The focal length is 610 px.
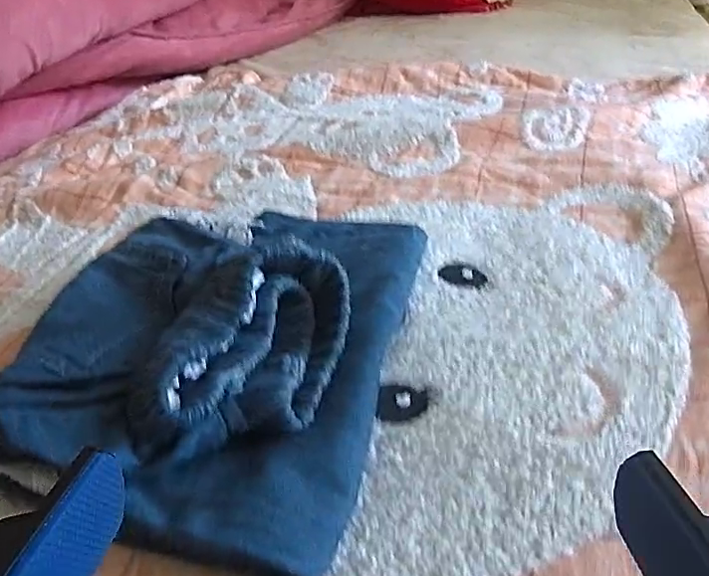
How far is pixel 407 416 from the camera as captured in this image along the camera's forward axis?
271 mm

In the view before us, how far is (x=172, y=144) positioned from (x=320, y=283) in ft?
1.213

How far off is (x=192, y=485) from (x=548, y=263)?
0.246m

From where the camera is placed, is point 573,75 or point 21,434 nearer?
point 21,434

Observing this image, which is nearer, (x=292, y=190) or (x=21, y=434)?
(x=21, y=434)

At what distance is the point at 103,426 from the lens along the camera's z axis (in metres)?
0.231

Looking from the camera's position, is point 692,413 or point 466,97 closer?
point 692,413

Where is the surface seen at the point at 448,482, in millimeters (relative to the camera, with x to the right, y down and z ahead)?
(39, 81, 242)

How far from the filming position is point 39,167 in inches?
24.09

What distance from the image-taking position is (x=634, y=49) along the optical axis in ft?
2.637

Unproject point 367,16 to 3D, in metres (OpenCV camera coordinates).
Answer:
(0.024, -0.523, 1.098)

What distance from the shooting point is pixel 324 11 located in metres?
1.030

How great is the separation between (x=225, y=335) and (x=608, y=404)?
174 millimetres

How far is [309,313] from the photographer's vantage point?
28.5cm

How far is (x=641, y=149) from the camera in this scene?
0.487 metres

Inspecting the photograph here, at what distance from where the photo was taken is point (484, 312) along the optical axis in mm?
332

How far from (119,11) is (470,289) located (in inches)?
24.14

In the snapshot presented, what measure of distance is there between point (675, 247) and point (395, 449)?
0.237 meters

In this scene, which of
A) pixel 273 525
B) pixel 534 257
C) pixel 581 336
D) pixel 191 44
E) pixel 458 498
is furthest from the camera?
pixel 191 44

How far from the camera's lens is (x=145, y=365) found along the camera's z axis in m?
0.236

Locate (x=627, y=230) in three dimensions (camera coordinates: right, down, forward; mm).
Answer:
(187, -40, 389)

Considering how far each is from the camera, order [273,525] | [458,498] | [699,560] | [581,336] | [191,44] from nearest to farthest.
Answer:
[699,560] → [273,525] → [458,498] → [581,336] → [191,44]

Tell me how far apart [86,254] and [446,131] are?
30.7cm
